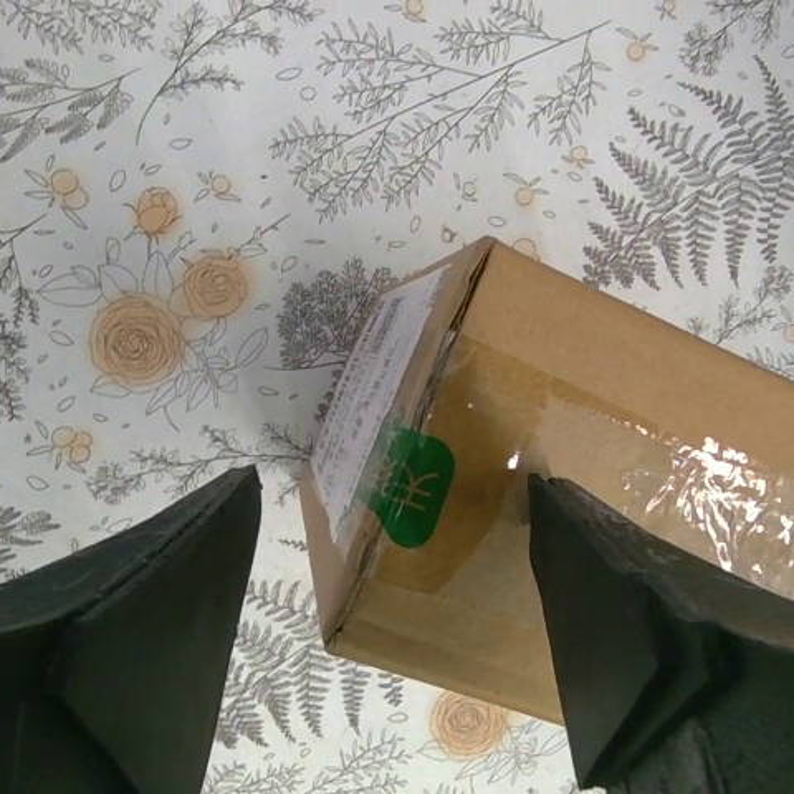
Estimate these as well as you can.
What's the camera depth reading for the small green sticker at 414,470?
approx. 5.7 inches
